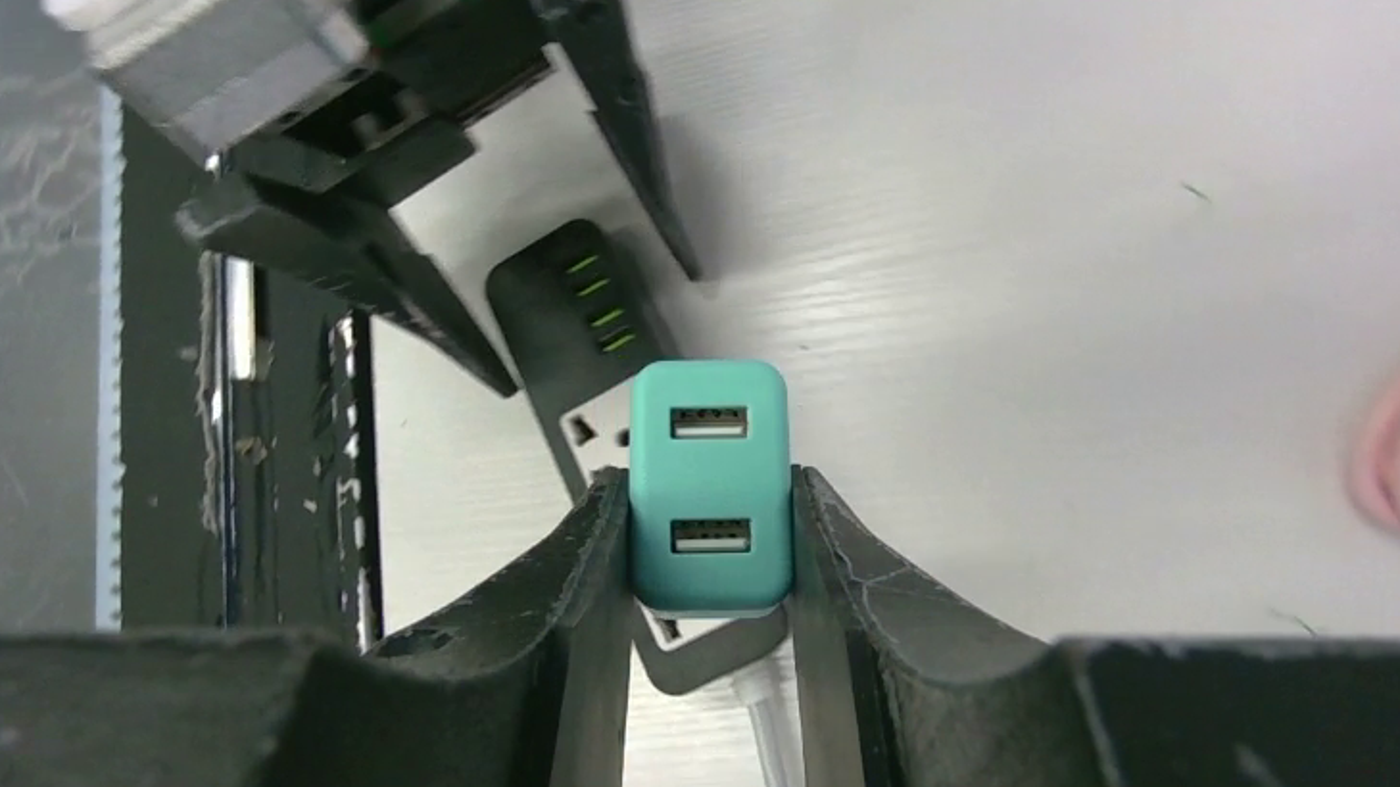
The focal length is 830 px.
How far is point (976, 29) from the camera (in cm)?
29.4
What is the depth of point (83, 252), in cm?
37.2
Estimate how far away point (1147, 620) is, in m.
0.253
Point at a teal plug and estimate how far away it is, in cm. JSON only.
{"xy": [711, 482], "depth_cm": 12.7}
